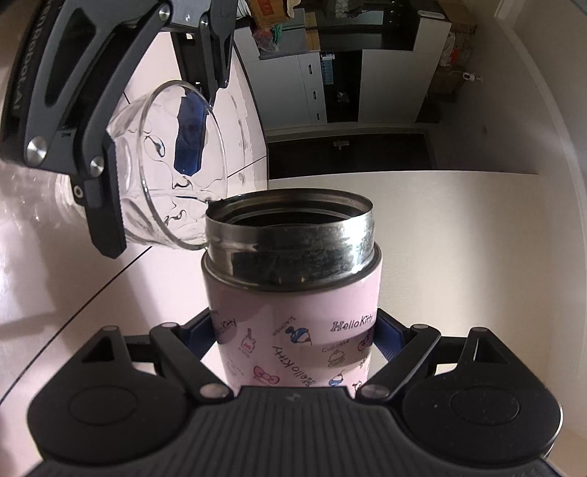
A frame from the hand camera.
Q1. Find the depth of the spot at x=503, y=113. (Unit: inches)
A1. Looks like 56.3 inches.

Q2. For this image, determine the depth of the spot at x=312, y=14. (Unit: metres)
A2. It's about 1.705 metres away.

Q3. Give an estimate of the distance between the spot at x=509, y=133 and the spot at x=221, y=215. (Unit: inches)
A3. roughly 89.6 inches

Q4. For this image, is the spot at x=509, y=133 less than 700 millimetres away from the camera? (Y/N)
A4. N

